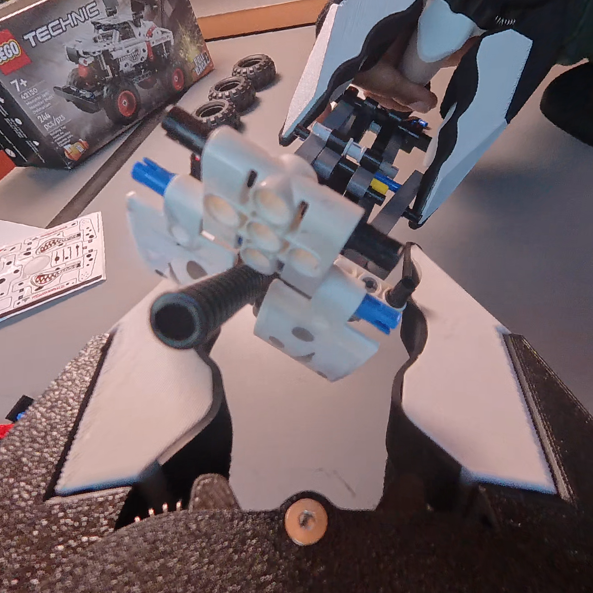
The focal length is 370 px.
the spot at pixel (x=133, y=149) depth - 45.2 cm
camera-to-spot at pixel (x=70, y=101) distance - 42.3 cm
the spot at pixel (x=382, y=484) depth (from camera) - 17.5 cm
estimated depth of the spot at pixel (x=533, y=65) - 16.5 cm
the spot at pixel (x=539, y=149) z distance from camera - 28.3 cm
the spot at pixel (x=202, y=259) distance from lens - 9.4 cm
